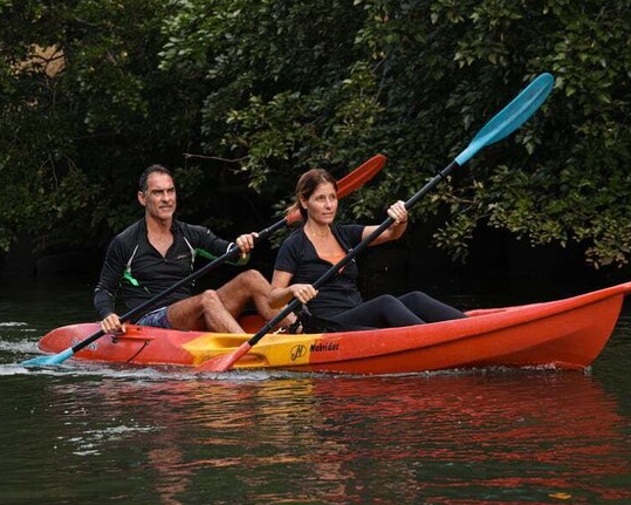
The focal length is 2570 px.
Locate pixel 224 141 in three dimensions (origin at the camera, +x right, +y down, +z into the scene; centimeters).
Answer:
(-90, -110, 2535)

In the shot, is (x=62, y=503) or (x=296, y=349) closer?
(x=62, y=503)

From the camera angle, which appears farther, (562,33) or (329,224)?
(562,33)

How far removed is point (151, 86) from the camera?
31.2 meters

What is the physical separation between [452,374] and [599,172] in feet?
26.7

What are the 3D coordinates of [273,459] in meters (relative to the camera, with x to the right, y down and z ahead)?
(-0.16, 0.81, 10.03)

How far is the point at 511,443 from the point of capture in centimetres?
1045

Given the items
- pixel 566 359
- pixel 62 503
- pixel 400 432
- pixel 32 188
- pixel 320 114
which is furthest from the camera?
pixel 32 188

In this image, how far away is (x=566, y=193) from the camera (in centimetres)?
2236

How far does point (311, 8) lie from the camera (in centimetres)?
2535

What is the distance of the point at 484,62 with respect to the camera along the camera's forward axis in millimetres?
23663

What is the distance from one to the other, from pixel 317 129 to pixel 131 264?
30.4ft

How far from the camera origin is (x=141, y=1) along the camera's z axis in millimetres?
29640

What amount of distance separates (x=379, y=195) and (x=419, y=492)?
1484 centimetres

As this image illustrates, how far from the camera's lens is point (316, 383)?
14.3 meters

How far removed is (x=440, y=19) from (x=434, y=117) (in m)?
1.74

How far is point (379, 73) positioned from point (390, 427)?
14.4 m

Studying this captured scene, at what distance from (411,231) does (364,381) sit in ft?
74.3

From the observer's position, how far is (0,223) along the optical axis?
31.0 metres

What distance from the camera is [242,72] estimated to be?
91.8ft

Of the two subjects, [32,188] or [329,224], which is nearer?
[329,224]

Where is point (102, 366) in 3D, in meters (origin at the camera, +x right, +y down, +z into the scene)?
(-1.37, 0.73, 16.50)

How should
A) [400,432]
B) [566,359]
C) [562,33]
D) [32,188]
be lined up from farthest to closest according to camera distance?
1. [32,188]
2. [562,33]
3. [566,359]
4. [400,432]
